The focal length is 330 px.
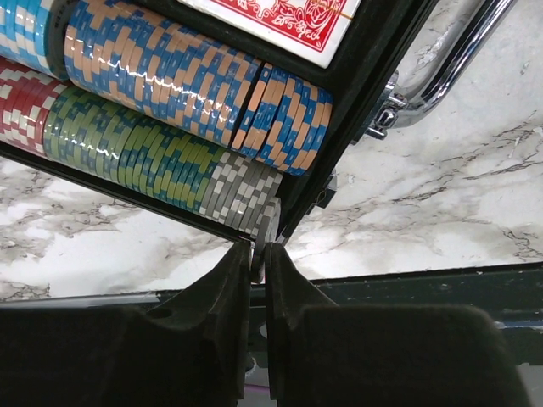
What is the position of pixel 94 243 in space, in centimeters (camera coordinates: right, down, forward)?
(-14.0, 2.8, 25.8)

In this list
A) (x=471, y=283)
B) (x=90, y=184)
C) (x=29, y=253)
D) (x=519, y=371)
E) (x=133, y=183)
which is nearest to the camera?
(x=519, y=371)

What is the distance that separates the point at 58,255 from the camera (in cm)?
27.3

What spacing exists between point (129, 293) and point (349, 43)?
0.27m

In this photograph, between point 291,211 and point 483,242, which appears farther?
point 483,242

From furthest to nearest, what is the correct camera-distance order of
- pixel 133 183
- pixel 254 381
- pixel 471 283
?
pixel 254 381
pixel 471 283
pixel 133 183

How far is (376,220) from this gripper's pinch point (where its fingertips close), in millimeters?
95

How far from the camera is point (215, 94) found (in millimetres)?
125

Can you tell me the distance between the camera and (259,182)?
0.15 metres

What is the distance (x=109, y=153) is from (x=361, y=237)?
15.8 centimetres

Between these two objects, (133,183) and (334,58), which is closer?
(334,58)

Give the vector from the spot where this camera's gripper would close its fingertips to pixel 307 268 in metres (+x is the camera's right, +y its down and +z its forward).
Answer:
(0.031, 0.026, 0.098)

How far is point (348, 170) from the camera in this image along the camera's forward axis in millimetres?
191

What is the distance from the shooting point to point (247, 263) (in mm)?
128

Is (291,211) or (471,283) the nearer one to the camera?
(291,211)

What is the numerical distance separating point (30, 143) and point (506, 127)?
225mm

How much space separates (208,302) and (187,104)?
79 millimetres

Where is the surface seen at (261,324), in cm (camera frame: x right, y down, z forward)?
(-1.1, 10.3, 29.2)

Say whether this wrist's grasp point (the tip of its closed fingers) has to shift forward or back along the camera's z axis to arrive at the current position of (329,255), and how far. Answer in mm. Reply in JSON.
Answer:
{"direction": "forward", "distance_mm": 87}

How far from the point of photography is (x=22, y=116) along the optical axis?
14.0 cm

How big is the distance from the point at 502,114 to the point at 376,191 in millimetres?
73

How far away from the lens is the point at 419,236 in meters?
0.22

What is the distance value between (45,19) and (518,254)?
0.910 ft

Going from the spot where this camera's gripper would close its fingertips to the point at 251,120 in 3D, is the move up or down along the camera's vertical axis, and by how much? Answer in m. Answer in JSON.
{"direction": "up", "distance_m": 0.053}

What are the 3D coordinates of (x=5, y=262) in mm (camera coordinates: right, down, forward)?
(-236, 48, 288)

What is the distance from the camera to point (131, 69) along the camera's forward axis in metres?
0.12

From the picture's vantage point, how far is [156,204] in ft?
0.58
